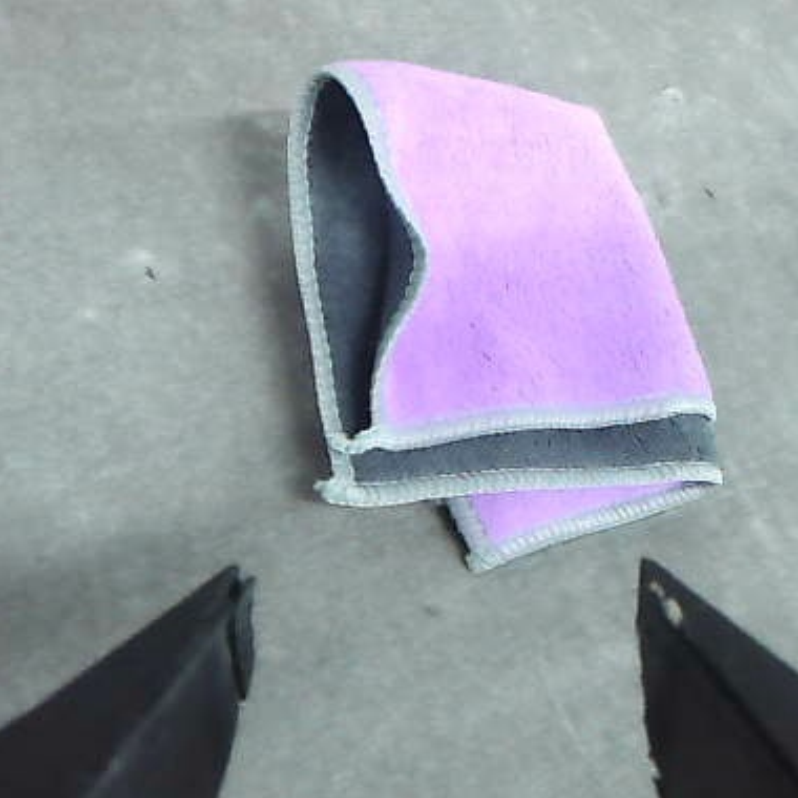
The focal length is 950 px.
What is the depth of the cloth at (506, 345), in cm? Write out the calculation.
Physical size ≈ 14.3 cm
Edge pixels: (480, 80), (526, 550)
Apparent size = sqrt((526 - 480)^2 + (550 - 80)^2) = 472 px
Distance = focal length * physical size / apparent size = 950 * 14.3 / 472 = 28.8 cm
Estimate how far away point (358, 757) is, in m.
0.237
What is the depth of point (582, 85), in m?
0.374
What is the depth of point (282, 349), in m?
0.277
